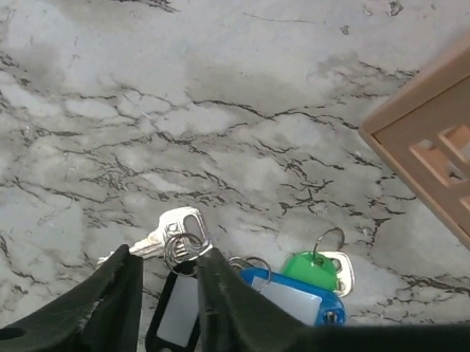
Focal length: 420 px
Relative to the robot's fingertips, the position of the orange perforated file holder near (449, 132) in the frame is higher.
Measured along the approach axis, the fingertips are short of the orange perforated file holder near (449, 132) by 0.03 m.
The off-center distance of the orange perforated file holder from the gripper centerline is 0.10 m right.
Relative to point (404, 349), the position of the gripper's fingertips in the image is higher.
